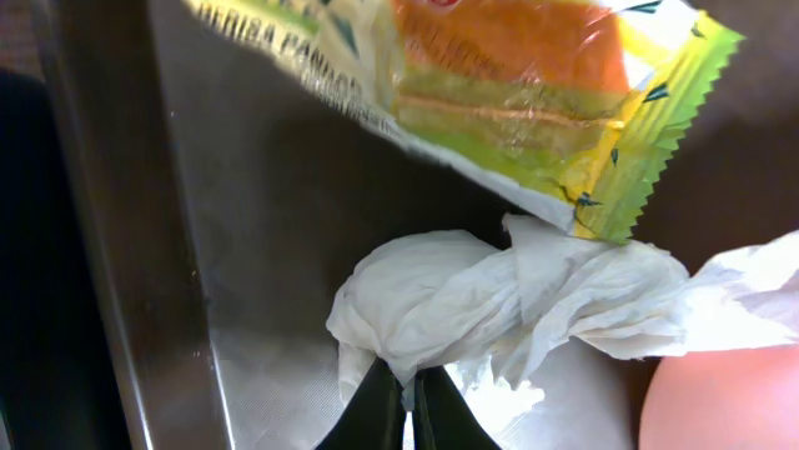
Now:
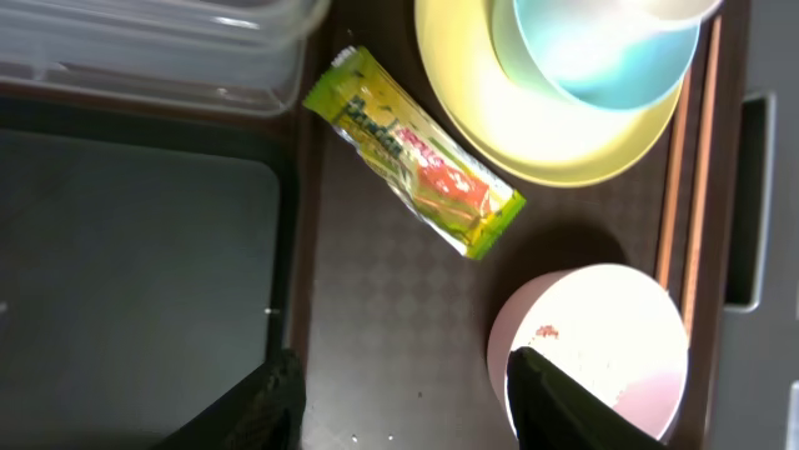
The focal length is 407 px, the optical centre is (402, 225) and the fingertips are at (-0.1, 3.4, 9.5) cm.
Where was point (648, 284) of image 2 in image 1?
out of view
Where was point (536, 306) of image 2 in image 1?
out of view
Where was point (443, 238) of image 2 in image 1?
[495, 192]
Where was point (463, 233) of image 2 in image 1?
[555, 169]
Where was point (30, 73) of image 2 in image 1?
out of view
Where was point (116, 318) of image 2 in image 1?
out of view
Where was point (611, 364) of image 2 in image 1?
out of view
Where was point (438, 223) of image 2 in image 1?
[471, 154]
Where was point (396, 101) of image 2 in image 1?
out of view
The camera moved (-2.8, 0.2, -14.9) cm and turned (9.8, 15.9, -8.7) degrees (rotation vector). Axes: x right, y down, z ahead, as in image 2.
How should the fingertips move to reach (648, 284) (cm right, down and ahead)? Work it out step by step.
Same point in image 1: out of view, so can't triangulate
Depth by eye ≈ 22.8 cm
Right of the camera = (x - centre x) × depth / focal length = (648 - 402) × 22.8 / 407 = 13.8 cm
Down from the camera = (y - centre y) × depth / focal length = (284 - 225) × 22.8 / 407 = 3.3 cm
From the fingertips = (right, down, depth) - fingertips = (13.8, 3.3, 22.8) - (-0.1, 3.4, 9.5) = (13.9, -0.1, 13.3) cm
Would the fingertips close on that exact spot? no
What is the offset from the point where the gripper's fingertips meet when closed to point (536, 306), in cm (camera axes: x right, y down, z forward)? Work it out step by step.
Same point in image 1: out of view, so can't triangulate
Depth by eye ≈ 21.9 cm
Right of the camera = (x - centre x) × depth / focal length = (536 - 402) × 21.9 / 407 = 7.2 cm
Down from the camera = (y - centre y) × depth / focal length = (306 - 225) × 21.9 / 407 = 4.4 cm
From the fingertips = (right, down, depth) - fingertips = (7.2, 4.4, 21.9) - (-0.1, 3.4, 9.5) = (7.3, 1.0, 12.4) cm
Would the fingertips close on that exact spot? no
